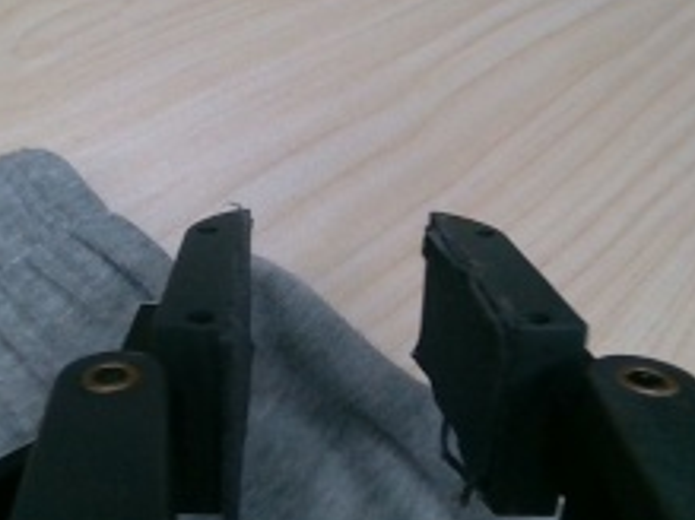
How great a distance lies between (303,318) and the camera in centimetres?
14.3

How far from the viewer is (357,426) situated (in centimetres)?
13.1

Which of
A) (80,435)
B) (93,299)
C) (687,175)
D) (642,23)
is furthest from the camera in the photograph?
(642,23)

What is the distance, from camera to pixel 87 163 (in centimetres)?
15.8

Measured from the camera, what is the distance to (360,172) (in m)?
0.180

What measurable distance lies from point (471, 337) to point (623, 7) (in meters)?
0.207

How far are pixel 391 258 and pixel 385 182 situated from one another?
0.023 meters

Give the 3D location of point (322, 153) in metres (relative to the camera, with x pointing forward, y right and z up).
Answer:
(0.180, -0.007, 0.028)

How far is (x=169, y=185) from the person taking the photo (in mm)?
162

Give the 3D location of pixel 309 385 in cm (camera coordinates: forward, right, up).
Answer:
(13.6, -0.8, -2.5)

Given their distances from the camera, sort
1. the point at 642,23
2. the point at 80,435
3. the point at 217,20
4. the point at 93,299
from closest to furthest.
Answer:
the point at 80,435
the point at 93,299
the point at 217,20
the point at 642,23

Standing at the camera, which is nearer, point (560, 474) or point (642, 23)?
point (560, 474)

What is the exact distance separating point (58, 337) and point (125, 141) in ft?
0.199

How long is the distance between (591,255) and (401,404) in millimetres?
83

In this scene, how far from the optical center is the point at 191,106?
6.88 inches

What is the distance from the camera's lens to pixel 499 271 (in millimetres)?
90

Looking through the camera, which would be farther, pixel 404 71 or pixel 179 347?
pixel 404 71

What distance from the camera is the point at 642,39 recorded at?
0.244m

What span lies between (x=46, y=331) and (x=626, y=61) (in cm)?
20.2

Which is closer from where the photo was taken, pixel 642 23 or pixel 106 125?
pixel 106 125

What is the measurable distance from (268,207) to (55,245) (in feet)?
0.170

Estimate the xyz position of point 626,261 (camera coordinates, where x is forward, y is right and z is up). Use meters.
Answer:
(0.193, 0.074, 0.000)

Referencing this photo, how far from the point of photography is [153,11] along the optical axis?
18.7 cm
